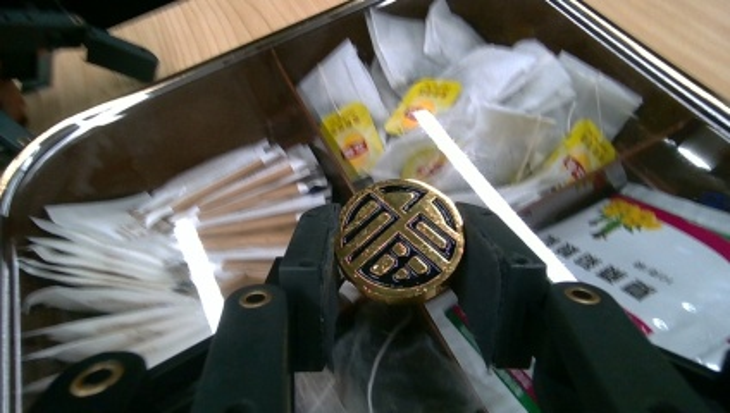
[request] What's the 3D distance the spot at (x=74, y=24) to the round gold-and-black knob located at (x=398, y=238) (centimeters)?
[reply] roughly 25.5 centimeters
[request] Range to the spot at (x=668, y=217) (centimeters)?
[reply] roughly 13.7 centimeters
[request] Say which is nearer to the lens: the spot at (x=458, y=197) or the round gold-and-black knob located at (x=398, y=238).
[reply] the round gold-and-black knob located at (x=398, y=238)
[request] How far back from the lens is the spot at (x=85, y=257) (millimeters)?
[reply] roughly 144 millimeters
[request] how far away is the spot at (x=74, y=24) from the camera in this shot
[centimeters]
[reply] roughly 22.5 centimeters
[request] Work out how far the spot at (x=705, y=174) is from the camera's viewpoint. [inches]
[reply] roughly 5.5 inches
